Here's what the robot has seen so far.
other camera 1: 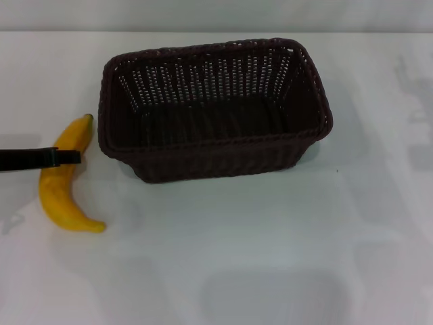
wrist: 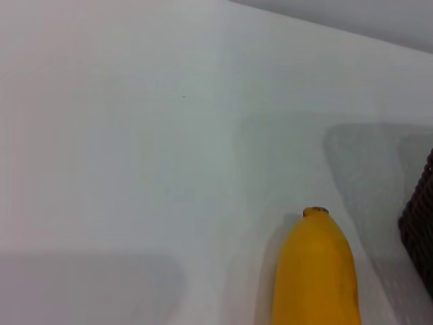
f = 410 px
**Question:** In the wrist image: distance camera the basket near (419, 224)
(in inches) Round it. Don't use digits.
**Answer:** Ten inches

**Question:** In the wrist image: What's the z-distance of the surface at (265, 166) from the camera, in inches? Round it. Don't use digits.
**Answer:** Eleven inches

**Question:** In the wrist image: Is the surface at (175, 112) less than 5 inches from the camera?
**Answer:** No

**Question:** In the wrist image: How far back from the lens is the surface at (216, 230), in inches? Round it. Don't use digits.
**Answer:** Nine inches

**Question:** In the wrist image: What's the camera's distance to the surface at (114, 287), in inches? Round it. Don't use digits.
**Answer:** Eight inches

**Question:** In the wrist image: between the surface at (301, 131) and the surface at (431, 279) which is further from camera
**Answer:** The surface at (301, 131)

